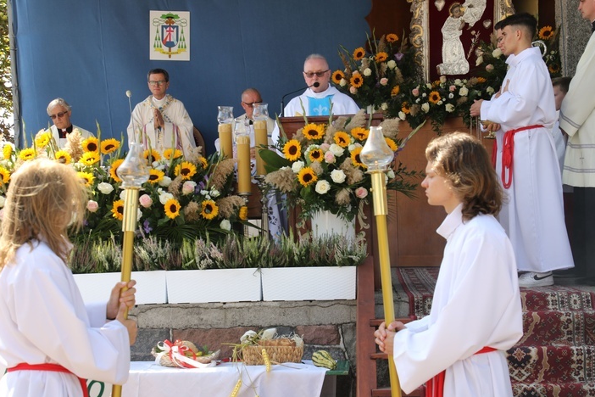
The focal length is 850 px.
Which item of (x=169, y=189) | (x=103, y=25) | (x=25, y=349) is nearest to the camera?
(x=25, y=349)

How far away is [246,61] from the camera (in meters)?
9.49

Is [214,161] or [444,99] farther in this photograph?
[444,99]

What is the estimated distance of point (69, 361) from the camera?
298 centimetres

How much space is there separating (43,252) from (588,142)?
4.29 meters

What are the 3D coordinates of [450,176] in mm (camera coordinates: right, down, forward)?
(586, -86, 3271)

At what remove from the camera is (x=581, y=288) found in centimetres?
552

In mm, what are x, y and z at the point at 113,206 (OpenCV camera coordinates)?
(-1190, 52, 5533)

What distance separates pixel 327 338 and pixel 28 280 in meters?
2.53

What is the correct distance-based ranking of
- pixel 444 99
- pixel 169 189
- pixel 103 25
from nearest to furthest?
pixel 169 189 → pixel 444 99 → pixel 103 25

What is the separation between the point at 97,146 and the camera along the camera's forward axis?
19.5 feet

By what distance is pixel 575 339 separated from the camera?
196 inches

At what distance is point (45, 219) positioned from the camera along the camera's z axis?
120 inches

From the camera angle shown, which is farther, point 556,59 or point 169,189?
point 556,59

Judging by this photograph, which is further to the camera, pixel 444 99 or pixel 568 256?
pixel 444 99

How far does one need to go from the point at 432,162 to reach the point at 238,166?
2.57 metres

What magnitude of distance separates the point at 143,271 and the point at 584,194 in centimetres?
329

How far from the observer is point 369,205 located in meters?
5.53

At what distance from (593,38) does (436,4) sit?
2929mm

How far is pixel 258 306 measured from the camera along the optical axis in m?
5.21

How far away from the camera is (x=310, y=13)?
9.45m

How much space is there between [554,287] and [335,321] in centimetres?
154

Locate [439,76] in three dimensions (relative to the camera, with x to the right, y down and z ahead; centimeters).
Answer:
(141, -121, 847)
